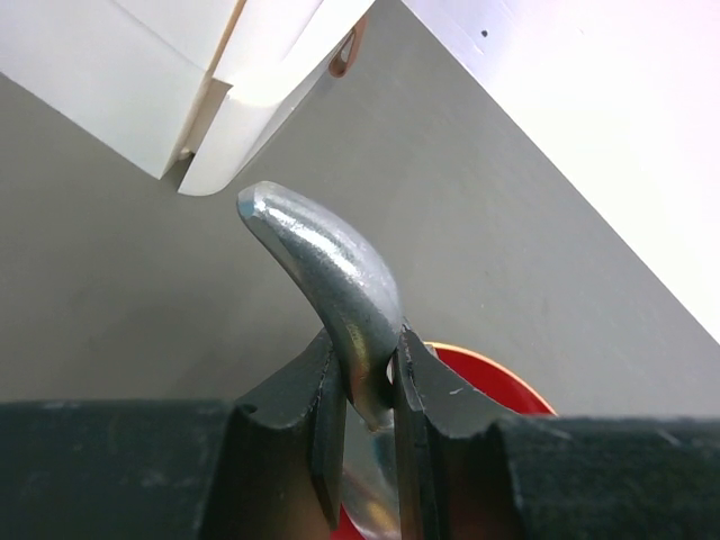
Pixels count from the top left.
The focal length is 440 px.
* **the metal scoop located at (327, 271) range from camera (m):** 0.09
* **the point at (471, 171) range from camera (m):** 0.39
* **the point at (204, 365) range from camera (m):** 0.20
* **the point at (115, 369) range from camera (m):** 0.18
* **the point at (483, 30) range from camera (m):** 0.44
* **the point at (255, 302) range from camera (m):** 0.22
